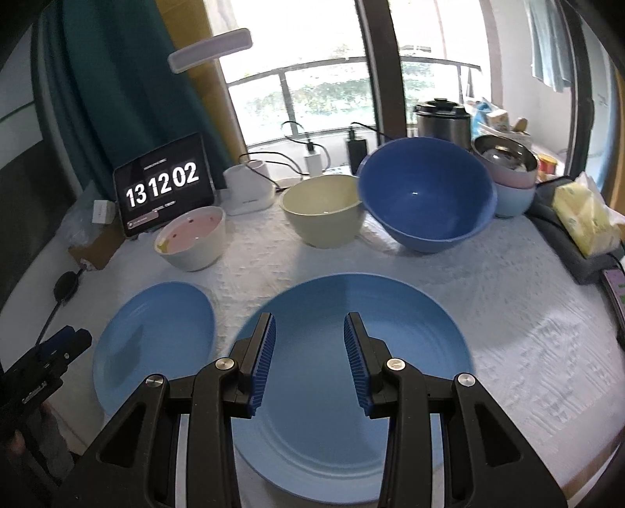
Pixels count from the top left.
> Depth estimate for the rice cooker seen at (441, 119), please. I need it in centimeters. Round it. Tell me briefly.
Depth: 24 cm.
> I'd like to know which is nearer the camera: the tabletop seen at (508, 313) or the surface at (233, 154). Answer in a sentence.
Pretty sure it's the tabletop seen at (508, 313).
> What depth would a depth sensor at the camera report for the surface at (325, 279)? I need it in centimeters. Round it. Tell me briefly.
23 cm from the camera.
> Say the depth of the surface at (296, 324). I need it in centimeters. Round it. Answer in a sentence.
I'd say 22 cm.
